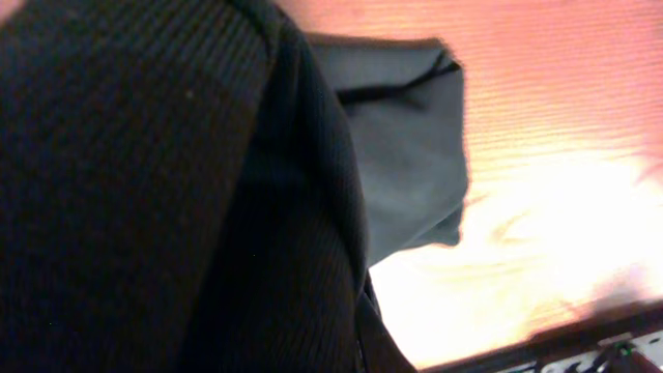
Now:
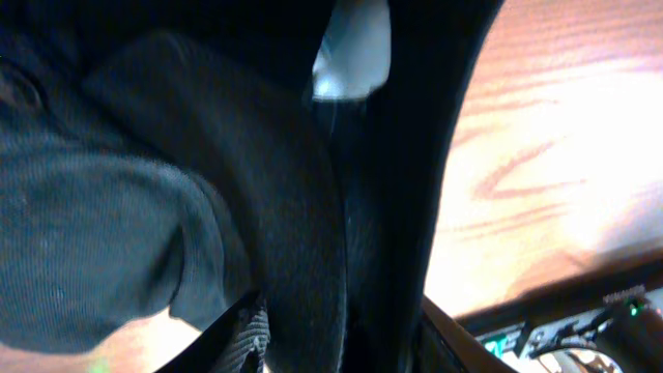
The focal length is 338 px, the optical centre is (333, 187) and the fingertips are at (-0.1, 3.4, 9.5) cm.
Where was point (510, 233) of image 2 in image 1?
[518, 275]
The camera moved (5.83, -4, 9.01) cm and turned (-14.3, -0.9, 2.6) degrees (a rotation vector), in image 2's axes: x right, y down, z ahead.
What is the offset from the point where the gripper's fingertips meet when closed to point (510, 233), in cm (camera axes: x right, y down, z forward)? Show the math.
Same point in image 1: (518, 275)
Lens distortion: small
Corrected for the turn = (518, 275) rotated by (14.3, 0.9, -2.6) degrees = (521, 181)
Shift in y = 181 - 233 = -52 px
Pixels from centre = 181 - 187 = -6 px
Depth = (focal length * move down - pixels from centre * move ahead) / shift = (338 * (-4) - (-6) * 9.01) / (-52) = (-1352 - (-54.06)) / (-52) = -1297.94 / (-52) = 25.0 cm
Right of the camera = (x - centre x) * depth / focal length = (510 - 333) * 25.0 / 338 = 13.1 cm
Down from the camera = (y - centre y) * depth / focal length = (233 - 187) * 25.0 / 338 = 3.4 cm
From the fingertips = (right, down, depth) - fingertips = (13.1, 3.4, 25.0) - (-0.1, 3.4, 9.5) = (13.2, 0.0, 15.5) cm
Would closing now pinch that exact spot? no
